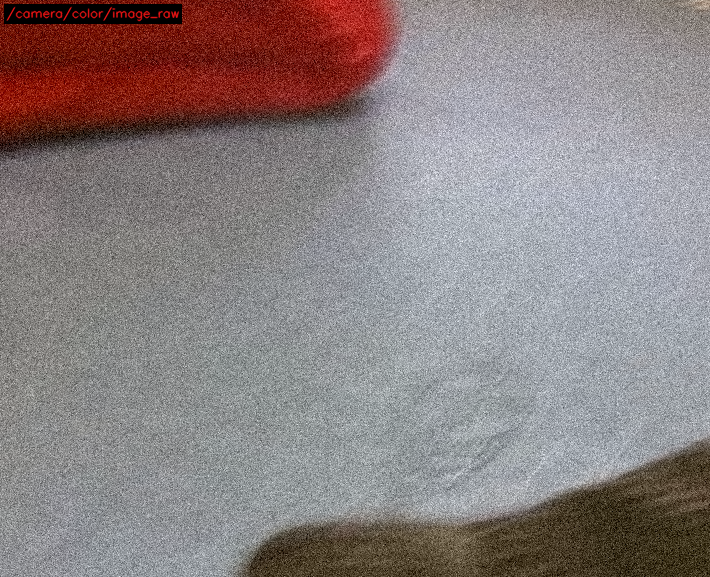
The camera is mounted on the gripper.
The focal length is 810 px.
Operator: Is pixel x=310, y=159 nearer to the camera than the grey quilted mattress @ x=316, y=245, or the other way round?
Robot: grey quilted mattress @ x=316, y=245
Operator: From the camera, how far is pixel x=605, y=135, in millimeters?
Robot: 691
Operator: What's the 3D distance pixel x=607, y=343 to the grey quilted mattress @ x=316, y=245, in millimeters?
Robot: 182
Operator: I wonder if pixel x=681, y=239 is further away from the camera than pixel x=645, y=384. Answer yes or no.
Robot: yes
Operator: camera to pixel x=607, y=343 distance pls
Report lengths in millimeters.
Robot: 434
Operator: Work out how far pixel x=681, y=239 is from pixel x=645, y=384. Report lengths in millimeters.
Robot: 183
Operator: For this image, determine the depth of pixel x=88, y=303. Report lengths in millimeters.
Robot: 434
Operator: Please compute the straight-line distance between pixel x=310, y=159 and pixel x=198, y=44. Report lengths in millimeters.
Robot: 123
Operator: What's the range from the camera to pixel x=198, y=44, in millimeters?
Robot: 586
